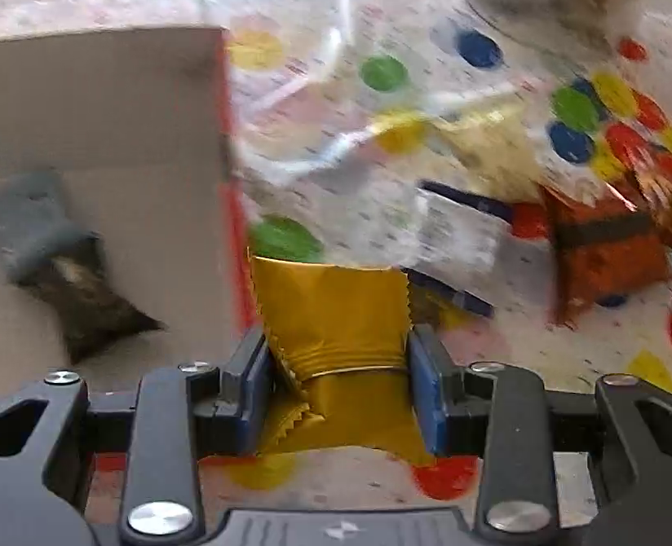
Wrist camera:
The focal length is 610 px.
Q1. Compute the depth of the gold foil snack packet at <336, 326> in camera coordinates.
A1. 14.4 centimetres.

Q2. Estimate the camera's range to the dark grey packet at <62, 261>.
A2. 31.3 centimetres.

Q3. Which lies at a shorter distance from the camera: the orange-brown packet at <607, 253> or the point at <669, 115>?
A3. The orange-brown packet at <607, 253>.

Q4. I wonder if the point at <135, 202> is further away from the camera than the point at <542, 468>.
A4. Yes.

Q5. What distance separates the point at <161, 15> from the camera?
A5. 48.9 centimetres.

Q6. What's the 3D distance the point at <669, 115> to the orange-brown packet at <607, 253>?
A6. 24.2 centimetres.

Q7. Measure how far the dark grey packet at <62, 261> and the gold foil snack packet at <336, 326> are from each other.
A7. 22.7 centimetres.

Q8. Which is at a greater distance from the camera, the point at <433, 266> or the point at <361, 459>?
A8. The point at <433, 266>.

